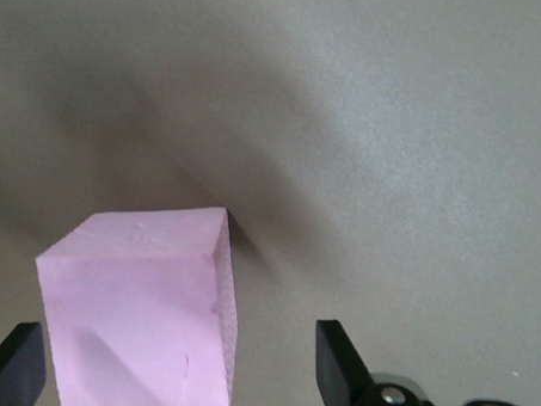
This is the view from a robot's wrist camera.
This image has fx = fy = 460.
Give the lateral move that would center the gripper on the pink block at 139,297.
left: 0.6in
